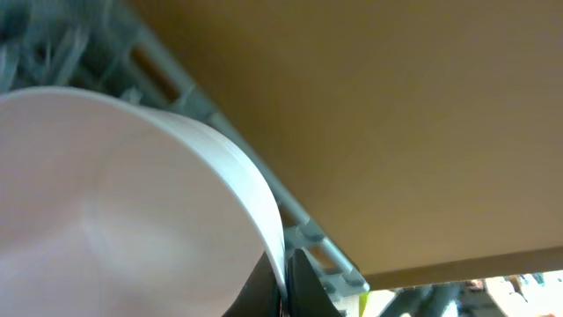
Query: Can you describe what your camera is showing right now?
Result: A pale, rounded dish like a bowl fills the lower left, with a grey slatted rack behind it and a broad brown surface across the upper right.
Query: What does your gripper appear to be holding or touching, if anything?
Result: The dark gripper tips are at the rim of the pale, rounded dish and appear to be touching it.
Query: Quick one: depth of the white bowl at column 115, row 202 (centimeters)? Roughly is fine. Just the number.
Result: 13
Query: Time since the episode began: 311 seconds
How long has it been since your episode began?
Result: 311 seconds
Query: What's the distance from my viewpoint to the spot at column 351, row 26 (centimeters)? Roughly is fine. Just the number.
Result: 29
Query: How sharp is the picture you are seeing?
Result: It is soft and blurry, especially in the background.
